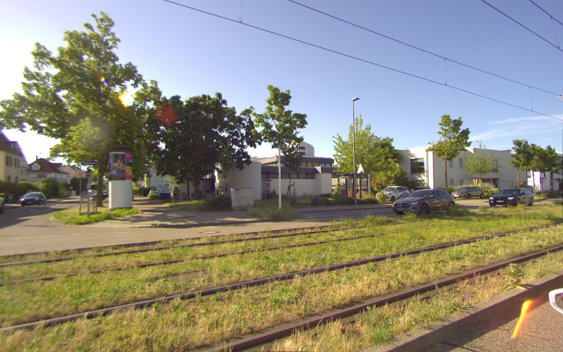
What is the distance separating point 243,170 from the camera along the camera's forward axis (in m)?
29.0

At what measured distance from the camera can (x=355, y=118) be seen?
1014 inches

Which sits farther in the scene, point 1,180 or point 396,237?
point 1,180

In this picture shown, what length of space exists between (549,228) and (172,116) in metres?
21.5

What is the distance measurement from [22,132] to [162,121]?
8569 mm

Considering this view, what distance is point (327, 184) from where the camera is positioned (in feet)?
116

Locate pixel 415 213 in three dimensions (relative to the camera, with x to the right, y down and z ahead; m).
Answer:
(6.02, 1.57, 13.14)

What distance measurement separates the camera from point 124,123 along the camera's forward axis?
23.4 metres

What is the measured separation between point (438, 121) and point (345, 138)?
764cm

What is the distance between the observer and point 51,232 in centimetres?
1060

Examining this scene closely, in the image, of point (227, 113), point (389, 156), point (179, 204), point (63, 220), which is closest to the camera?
point (63, 220)

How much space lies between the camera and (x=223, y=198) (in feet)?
58.8

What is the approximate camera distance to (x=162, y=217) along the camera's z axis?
14592 mm

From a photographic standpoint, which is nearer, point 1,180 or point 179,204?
point 179,204

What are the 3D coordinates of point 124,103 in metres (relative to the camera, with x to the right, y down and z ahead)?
(-12.19, -5.53, 22.13)

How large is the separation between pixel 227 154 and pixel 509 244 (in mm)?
16924

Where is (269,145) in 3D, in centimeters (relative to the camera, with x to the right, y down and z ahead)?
(-81, -185, 1706)

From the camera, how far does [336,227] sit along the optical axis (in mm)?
9956

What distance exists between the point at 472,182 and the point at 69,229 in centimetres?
4484

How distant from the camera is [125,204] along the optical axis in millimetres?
19108

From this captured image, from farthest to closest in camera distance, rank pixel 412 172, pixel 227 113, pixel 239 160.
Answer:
pixel 412 172
pixel 227 113
pixel 239 160

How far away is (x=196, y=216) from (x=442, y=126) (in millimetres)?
20600

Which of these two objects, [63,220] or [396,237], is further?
[63,220]
